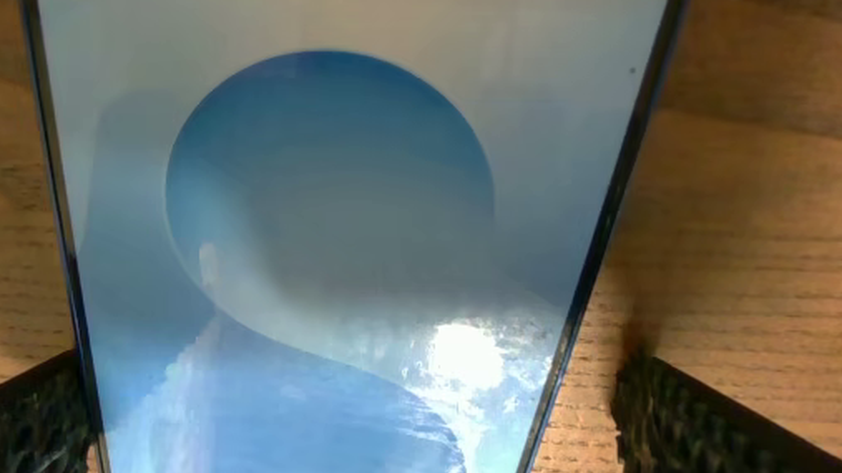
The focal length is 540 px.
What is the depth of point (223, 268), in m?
0.086
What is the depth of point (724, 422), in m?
0.070
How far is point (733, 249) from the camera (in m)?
0.084
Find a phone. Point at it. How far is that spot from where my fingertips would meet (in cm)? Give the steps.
Where the fingertips would meet: at (357, 382), depth ~ 9.5 cm
Phone: at (349, 68), depth ~ 7.3 cm
Forward = object depth - fingertip depth = 7.3 - 9.5 = -2.2 cm
Right of the fingertips ~ -0.1 cm
Down from the fingertips ~ -5.0 cm
Straight-line distance = sqrt(forward**2 + right**2 + down**2) = sqrt((-2.2)**2 + (-0.1)**2 + (-5.0)**2) = 5.5 cm
